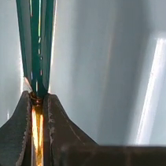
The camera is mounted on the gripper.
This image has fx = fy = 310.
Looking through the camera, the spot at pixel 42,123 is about 10.6 centimeters away.
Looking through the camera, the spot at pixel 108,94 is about 23.6 centimeters away.
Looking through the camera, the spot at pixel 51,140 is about 8.8 centimeters away.
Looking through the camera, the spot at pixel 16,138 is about 8.9 centimeters away.
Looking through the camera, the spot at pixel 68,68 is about 23.0 centimeters away.
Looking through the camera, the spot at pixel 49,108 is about 12.0 centimeters away.
